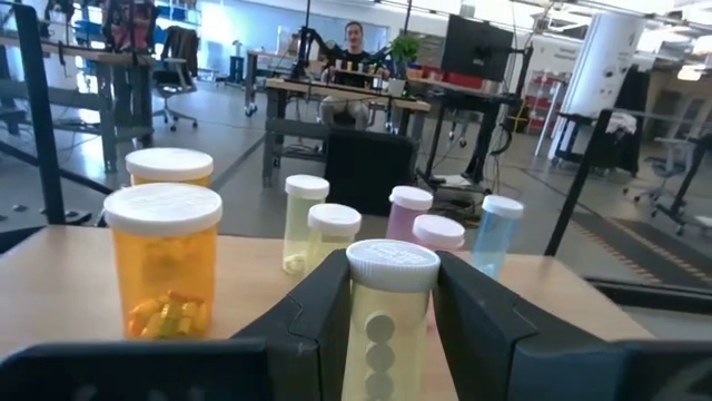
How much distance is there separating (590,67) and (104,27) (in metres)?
4.346

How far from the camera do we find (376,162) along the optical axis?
2531 millimetres

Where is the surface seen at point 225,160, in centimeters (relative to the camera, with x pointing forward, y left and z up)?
(322.6, 119.8, 38.7)

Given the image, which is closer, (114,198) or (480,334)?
(480,334)

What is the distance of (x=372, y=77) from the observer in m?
2.834

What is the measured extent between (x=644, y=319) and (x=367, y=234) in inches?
79.67

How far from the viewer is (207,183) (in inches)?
8.55

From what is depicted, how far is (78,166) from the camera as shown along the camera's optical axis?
2.529 metres

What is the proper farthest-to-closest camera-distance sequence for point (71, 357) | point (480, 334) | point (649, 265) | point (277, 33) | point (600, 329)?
1. point (277, 33)
2. point (649, 265)
3. point (600, 329)
4. point (480, 334)
5. point (71, 357)

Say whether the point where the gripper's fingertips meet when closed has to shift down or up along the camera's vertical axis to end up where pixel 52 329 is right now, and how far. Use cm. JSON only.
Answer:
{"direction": "down", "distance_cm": 3.9}

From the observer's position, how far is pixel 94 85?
8.476 feet

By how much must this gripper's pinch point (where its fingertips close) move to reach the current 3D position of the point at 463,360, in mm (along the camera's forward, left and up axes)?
(-27, -14, -17)

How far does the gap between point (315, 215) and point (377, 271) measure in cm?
8.6

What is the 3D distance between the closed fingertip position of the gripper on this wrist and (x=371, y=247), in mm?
9

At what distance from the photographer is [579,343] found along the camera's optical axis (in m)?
0.056

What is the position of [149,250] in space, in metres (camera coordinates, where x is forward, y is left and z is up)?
(0.145, 0.085, -0.018)

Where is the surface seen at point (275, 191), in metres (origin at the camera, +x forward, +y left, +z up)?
(2.776, 0.643, 0.101)

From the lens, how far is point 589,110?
377.8 centimetres

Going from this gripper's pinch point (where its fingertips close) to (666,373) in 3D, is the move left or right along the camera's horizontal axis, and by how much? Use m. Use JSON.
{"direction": "right", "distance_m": 0.021}

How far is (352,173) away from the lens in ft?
8.395

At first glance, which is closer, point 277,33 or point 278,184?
point 278,184

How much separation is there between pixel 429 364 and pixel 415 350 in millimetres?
82

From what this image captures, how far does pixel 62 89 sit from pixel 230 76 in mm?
2443

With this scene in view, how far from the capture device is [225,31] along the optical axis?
14.928 feet

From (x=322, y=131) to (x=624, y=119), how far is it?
338.0 centimetres

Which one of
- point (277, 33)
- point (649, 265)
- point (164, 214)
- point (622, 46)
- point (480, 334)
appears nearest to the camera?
point (480, 334)

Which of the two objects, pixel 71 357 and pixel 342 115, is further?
pixel 342 115
